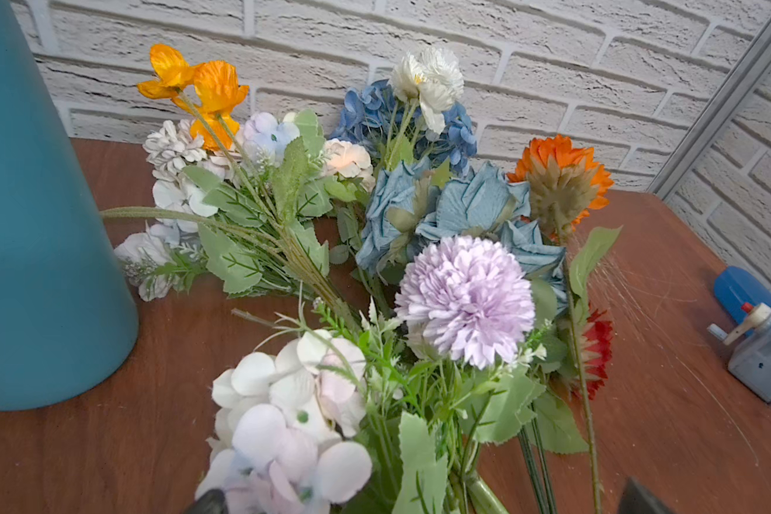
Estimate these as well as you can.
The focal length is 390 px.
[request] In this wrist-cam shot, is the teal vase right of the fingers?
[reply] no
